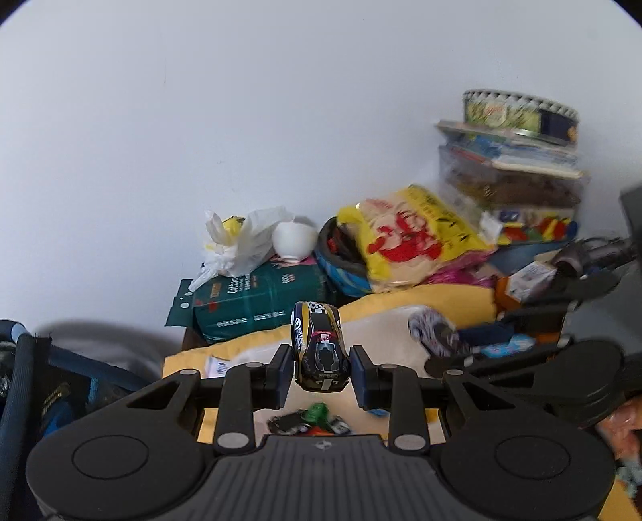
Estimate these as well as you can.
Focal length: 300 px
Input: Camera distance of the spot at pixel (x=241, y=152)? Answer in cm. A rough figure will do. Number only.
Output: 59
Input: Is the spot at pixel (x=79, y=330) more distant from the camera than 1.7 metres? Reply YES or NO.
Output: NO
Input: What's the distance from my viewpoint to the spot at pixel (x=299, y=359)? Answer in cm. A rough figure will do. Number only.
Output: 14
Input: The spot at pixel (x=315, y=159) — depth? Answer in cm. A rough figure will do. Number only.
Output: 63
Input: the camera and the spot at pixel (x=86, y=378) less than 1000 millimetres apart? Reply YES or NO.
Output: YES
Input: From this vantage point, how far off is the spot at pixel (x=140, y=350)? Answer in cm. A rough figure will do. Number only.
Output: 79
